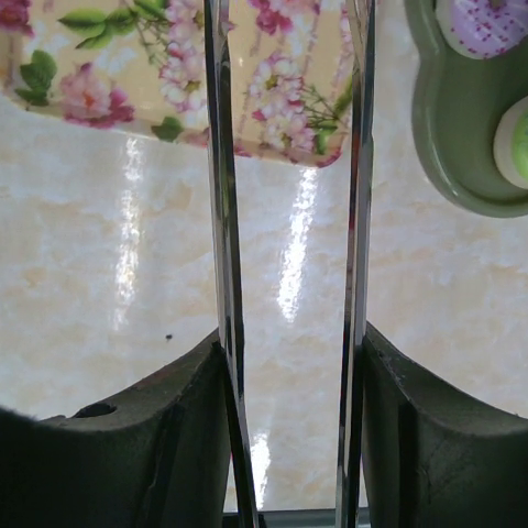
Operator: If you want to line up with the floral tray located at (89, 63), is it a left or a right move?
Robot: Left.
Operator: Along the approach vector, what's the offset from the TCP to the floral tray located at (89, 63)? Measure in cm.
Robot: About 18 cm.
